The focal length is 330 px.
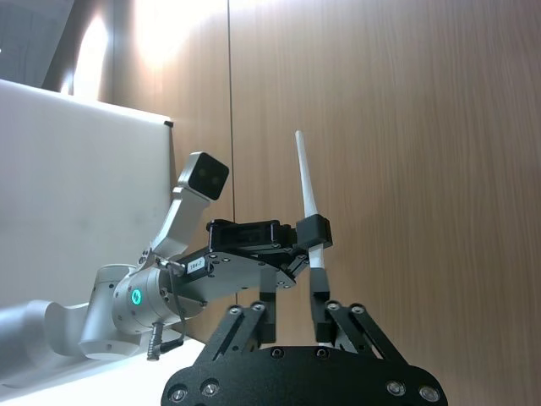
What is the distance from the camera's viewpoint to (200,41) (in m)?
0.993

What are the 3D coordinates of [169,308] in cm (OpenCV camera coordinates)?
(-8.4, 8.6, 27.0)

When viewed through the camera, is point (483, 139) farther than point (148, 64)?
No

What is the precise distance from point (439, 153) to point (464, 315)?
216 mm

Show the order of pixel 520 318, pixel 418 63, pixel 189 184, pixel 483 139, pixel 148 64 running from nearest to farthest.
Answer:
pixel 189 184 → pixel 520 318 → pixel 483 139 → pixel 418 63 → pixel 148 64

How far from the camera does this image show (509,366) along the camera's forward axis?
0.389 meters

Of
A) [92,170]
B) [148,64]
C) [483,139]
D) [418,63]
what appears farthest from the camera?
[148,64]

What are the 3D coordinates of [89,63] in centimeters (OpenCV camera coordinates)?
(-118.1, -90.7, 212.4)

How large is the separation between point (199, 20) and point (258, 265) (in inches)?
39.20

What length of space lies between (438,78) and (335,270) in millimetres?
340

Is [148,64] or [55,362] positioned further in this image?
[148,64]

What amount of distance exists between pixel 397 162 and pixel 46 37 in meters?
3.466

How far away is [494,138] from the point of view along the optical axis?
1.329ft

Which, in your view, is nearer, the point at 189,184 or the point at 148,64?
the point at 189,184

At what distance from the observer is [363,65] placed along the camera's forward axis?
0.553 metres

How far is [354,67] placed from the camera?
56.6cm

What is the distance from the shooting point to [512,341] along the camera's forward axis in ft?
1.270

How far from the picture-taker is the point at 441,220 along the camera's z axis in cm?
45.1

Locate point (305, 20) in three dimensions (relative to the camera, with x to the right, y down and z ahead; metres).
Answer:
(0.067, -0.364, 0.658)

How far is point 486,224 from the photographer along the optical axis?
0.409 metres

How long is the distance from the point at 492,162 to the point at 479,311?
18.7 centimetres

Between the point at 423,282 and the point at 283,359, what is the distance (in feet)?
1.361

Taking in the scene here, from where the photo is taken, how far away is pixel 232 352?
0.127m
